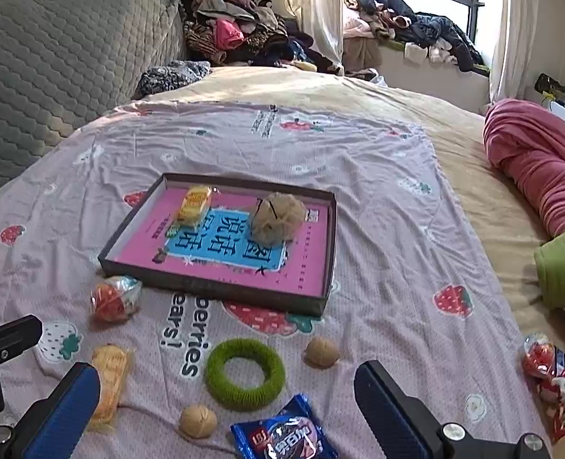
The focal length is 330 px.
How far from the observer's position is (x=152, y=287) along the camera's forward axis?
39.1 centimetres

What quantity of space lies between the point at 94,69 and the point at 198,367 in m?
1.111

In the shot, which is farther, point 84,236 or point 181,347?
point 84,236

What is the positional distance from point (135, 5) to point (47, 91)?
71.8 centimetres

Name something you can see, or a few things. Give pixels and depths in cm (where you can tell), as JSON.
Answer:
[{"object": "blue cookie pack", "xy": [284, 443], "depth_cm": 22.4}, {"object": "green ring", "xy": [246, 372]}, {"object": "red wrapped candy", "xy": [540, 357]}]

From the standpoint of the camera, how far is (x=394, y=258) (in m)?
0.461

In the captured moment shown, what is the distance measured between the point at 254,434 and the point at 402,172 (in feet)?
1.968

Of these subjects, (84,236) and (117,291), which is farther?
(84,236)

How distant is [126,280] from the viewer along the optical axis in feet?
1.124

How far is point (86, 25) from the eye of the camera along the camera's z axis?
2.749ft

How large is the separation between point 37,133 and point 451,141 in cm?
126.0

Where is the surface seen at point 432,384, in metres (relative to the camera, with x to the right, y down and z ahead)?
(0.169, 0.158, 0.295)

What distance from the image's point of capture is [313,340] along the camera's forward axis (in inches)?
12.47

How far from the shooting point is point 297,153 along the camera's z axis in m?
0.684

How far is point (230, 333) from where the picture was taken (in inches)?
13.43

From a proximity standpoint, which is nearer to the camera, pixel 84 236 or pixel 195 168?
pixel 84 236

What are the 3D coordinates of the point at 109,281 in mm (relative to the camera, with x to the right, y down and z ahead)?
(-195, 57, 327)

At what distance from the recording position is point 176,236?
46.4cm
